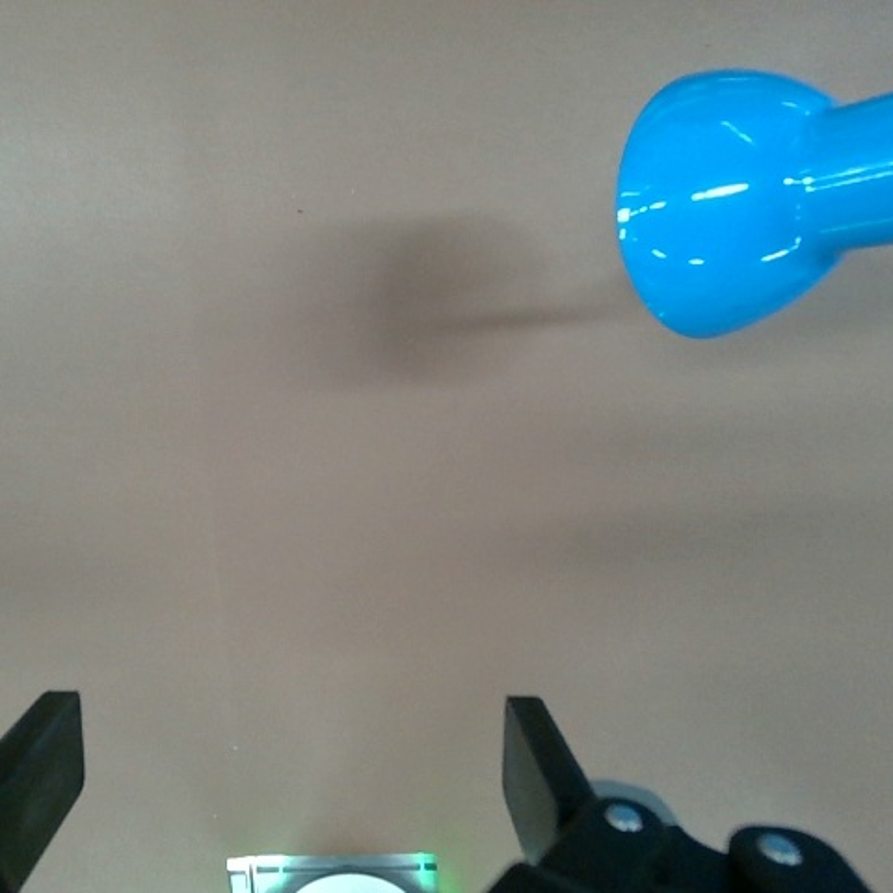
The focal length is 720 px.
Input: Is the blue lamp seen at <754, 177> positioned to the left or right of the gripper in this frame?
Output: Right
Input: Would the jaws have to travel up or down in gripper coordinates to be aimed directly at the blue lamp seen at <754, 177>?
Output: Up
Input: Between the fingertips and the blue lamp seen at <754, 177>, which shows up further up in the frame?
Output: The blue lamp seen at <754, 177>
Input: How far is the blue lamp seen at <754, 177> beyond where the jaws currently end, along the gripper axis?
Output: 0.137m
